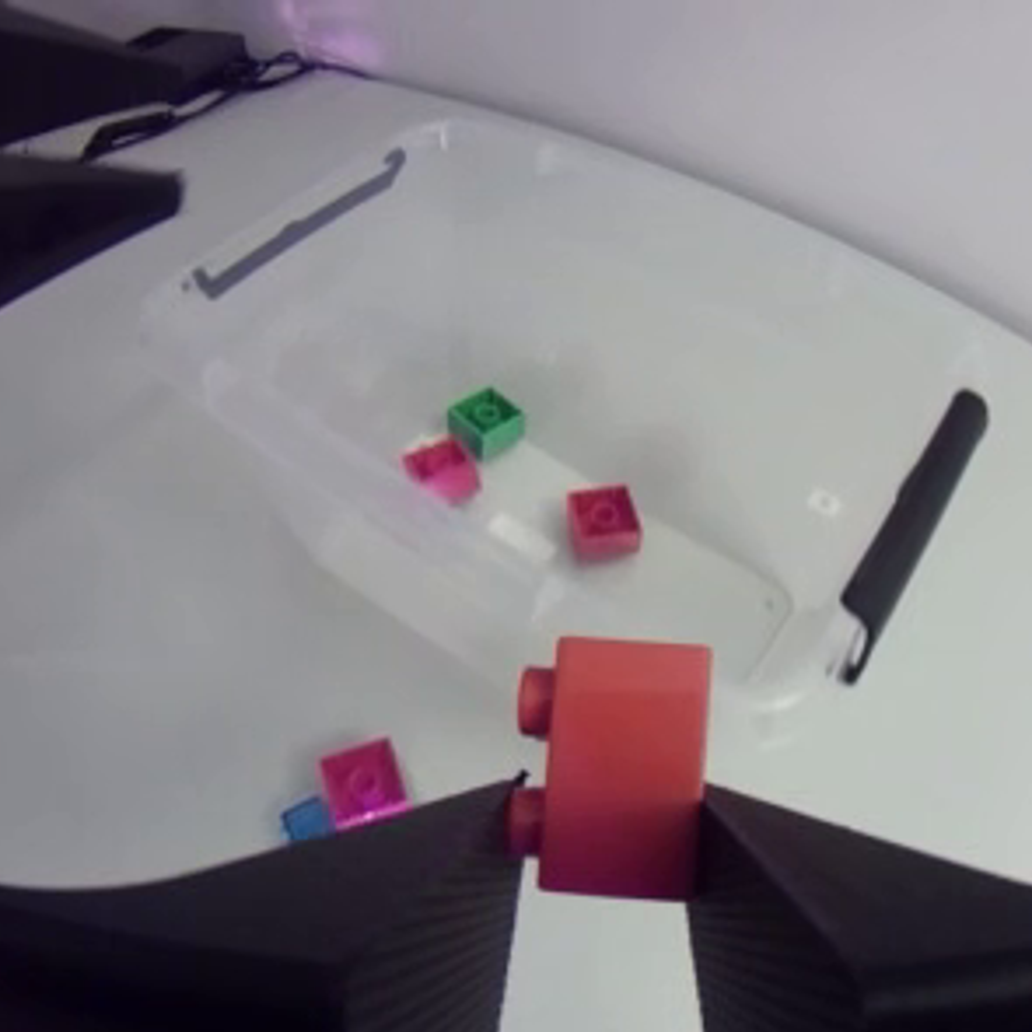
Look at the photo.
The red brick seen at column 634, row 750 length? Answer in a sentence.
The overall length of the red brick seen at column 634, row 750 works out to 0.034 m.
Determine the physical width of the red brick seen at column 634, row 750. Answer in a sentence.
To fit around the red brick seen at column 634, row 750, the fingers should spread 0.020 m.
